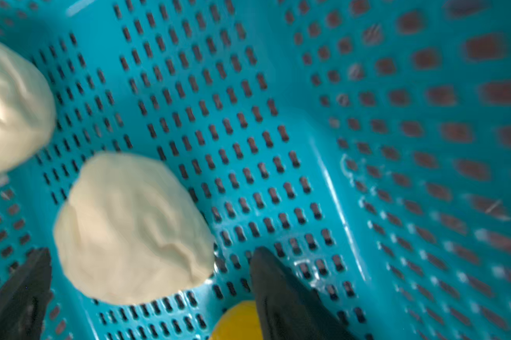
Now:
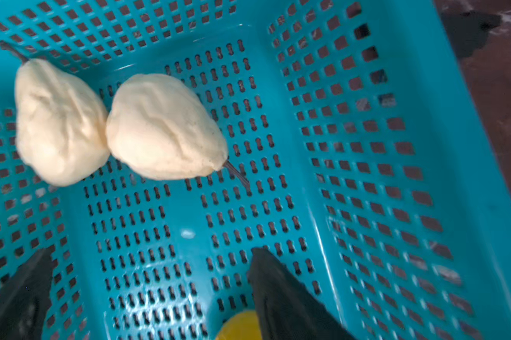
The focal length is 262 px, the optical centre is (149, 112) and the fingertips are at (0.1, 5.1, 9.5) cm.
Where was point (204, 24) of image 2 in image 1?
out of view
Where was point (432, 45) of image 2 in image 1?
out of view
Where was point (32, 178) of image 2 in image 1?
out of view
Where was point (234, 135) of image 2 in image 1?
[212, 82]
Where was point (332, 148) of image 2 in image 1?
[348, 75]
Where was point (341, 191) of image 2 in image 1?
[365, 139]
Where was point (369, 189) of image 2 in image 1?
[408, 130]
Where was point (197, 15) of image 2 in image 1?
out of view
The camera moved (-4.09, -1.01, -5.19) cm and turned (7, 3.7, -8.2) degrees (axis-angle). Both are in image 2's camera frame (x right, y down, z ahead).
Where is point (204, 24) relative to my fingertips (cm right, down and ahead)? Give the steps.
Same point in image 1: out of view, so can't triangulate
Depth by eye ≈ 20.9 cm
Right of the camera ≈ 4.4 cm
Down from the camera ≈ -6.6 cm
Offset = (right, down, depth) − fingertips = (4.4, -6.6, 20.9) − (0.1, 5.1, 9.5) = (4.3, -11.7, 11.4) cm
Between the fingers? no
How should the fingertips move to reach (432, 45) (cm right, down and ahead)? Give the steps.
Same point in image 1: out of view, so can't triangulate
Depth by eye ≈ 10.5 cm
Right of the camera ≈ 11.4 cm
Down from the camera ≈ -2.5 cm
Offset = (right, down, depth) − fingertips = (11.4, -2.5, 10.5) − (0.1, 5.1, 9.5) = (11.3, -7.6, 1.0) cm
Between the fingers? no
